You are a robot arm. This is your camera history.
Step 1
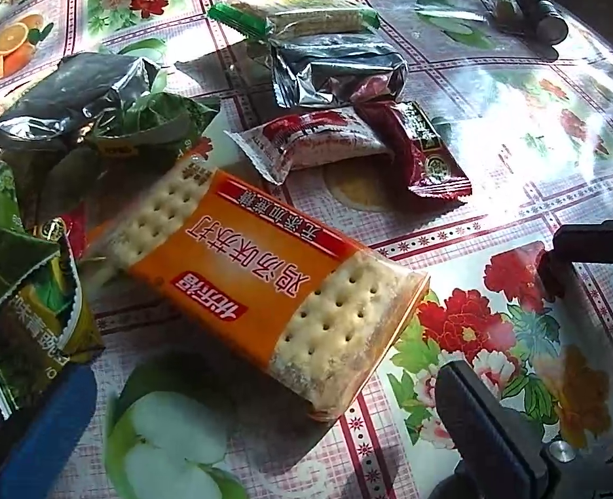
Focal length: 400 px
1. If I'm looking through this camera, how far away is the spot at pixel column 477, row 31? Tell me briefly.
Approximately 275 mm.
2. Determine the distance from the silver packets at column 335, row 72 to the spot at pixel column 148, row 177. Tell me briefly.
Somewhere around 106 mm.
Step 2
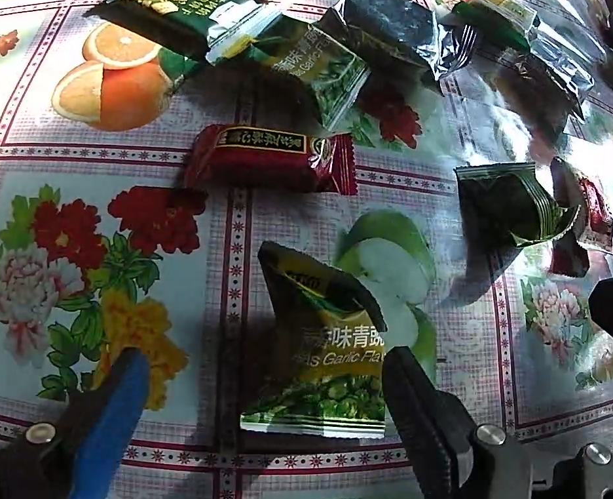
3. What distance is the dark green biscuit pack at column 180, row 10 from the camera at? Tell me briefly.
Approximately 191 mm.
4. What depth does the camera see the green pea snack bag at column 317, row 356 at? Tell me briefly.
The green pea snack bag at column 317, row 356 sits about 120 mm away.
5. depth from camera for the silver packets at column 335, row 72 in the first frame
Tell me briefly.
Depth: 188 mm.
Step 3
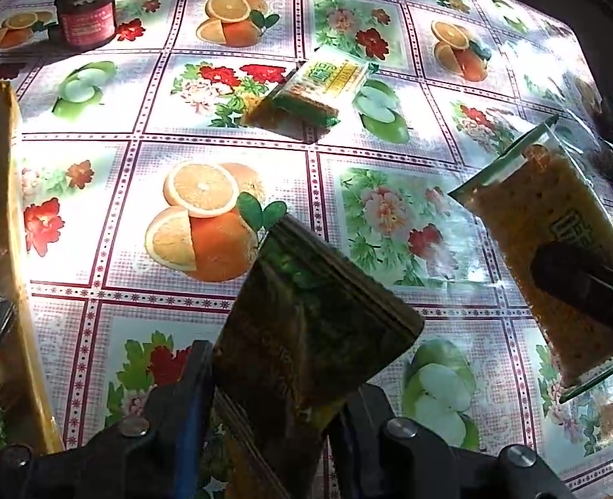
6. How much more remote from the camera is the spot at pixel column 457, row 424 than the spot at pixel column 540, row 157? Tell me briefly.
About 58 mm further away.
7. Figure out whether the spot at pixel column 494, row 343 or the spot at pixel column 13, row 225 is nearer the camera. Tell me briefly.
The spot at pixel column 13, row 225 is in front.
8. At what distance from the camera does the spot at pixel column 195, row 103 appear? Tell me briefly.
Looks like 286 mm.
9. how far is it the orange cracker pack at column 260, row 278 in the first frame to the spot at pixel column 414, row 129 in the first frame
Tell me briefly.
About 101 mm, straight-line.
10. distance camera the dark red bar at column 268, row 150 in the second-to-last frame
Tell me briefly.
About 158 mm.
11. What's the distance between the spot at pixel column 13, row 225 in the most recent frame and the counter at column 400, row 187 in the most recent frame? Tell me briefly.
Around 244 mm, point to point.
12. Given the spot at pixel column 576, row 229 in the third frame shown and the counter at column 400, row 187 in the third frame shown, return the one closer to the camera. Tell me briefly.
The spot at pixel column 576, row 229 in the third frame shown, it seems.
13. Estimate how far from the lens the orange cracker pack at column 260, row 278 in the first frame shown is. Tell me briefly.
Approximately 130 mm.
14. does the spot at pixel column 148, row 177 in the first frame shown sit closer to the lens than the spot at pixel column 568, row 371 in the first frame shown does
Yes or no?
No.
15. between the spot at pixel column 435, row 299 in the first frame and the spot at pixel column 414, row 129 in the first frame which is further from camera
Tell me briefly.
The spot at pixel column 414, row 129 in the first frame is farther.
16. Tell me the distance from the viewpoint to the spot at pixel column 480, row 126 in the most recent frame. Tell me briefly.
I'd say 351 mm.
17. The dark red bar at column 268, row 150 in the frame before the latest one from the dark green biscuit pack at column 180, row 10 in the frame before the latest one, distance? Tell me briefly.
approx 115 mm
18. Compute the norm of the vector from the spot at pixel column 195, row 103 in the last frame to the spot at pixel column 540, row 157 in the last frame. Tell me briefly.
They're about 244 mm apart.
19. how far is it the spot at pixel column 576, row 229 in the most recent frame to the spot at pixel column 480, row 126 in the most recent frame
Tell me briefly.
Just about 258 mm.
